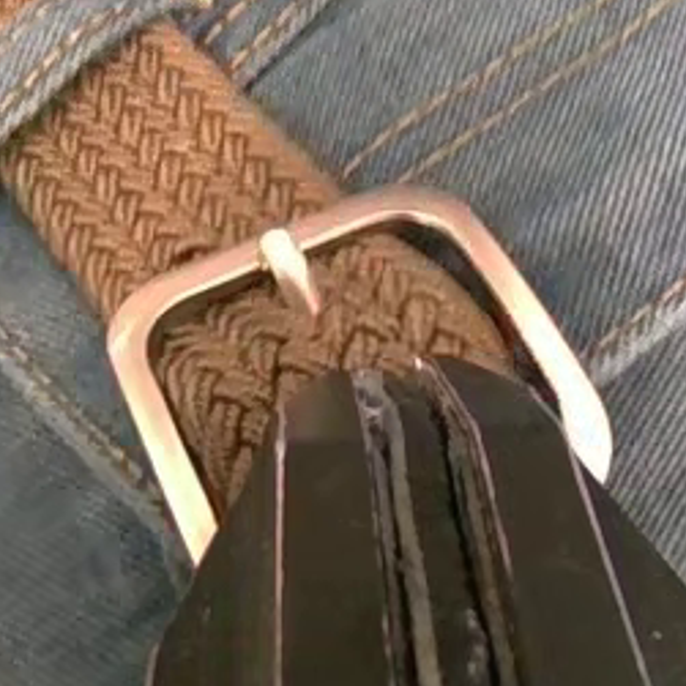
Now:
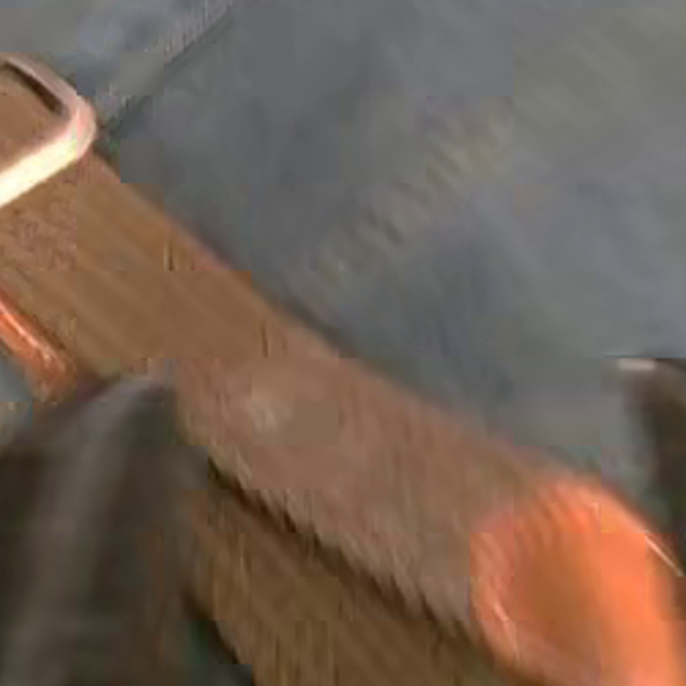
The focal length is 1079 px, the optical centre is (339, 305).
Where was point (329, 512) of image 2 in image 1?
out of view
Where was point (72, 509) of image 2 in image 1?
on the gripper
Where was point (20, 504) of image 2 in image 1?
on the gripper
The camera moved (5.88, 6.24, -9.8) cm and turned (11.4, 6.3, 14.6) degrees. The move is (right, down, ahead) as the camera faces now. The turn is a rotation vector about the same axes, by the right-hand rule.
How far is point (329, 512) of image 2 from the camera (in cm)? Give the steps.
Same point in image 1: out of view, so can't triangulate
Depth by eye ≈ 12.4 cm
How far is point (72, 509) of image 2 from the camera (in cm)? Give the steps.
Same point in image 1: it moves with the camera, so can't triangulate
Depth by eye ≈ 7.4 cm
